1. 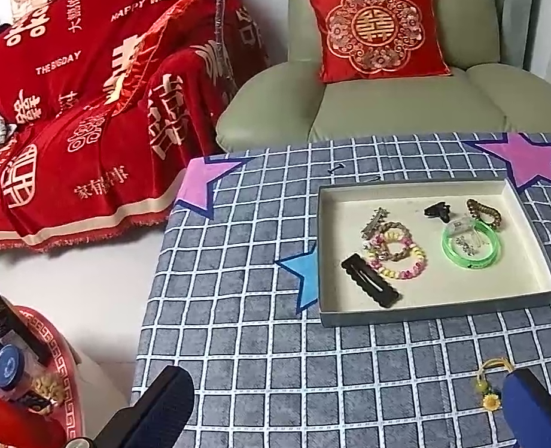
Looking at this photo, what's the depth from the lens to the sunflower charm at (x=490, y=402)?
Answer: ~294 mm
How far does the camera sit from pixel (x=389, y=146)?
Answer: ~621 mm
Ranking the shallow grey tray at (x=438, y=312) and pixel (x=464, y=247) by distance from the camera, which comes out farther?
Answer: Pixel (x=464, y=247)
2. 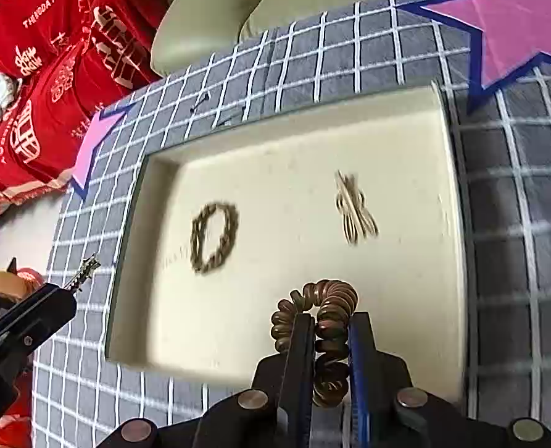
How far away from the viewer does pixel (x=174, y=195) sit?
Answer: ~374 mm
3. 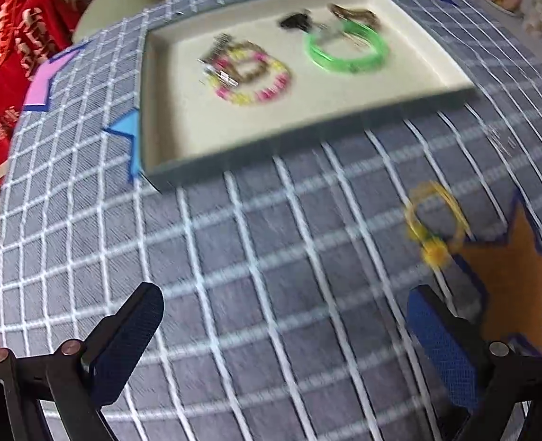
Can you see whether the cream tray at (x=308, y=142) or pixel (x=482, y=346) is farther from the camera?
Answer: The cream tray at (x=308, y=142)
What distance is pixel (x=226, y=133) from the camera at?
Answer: ~229 mm
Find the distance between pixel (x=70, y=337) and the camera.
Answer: ~183 mm
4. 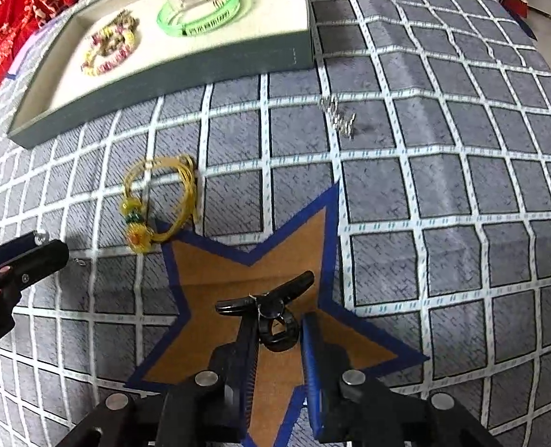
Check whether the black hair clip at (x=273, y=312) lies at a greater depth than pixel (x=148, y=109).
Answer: No
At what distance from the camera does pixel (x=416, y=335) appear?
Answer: ~127 mm
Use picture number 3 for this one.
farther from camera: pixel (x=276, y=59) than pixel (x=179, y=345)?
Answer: Yes
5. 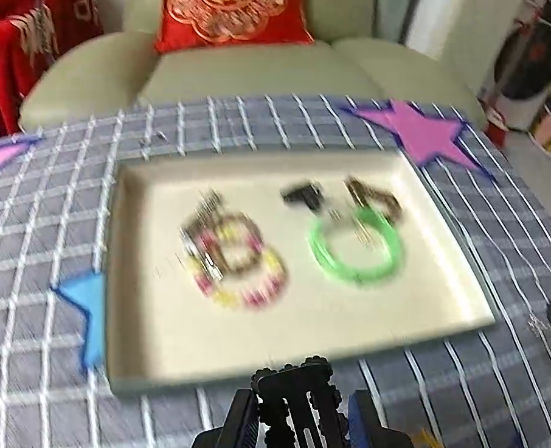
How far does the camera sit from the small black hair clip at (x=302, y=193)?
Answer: ~345 mm
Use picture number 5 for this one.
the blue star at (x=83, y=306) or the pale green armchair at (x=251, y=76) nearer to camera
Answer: The blue star
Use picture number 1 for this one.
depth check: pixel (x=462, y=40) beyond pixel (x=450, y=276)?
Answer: Yes
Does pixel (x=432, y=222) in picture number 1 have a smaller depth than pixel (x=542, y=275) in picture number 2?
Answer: No
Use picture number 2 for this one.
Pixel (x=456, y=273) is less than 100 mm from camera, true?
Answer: No
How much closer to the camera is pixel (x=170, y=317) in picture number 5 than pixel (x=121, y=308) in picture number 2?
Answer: 68 mm
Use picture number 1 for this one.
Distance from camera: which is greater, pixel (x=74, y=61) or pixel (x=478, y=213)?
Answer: Pixel (x=74, y=61)
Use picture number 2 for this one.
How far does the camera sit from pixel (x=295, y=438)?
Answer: ~66 mm
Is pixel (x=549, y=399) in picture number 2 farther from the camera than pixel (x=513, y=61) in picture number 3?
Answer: No
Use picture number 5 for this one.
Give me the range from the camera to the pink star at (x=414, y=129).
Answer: ~496 mm
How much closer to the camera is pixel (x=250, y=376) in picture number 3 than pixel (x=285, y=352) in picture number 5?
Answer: 83 mm
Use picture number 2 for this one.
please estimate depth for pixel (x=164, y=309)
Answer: ~325 mm
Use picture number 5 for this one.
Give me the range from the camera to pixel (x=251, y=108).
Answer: ~472 mm
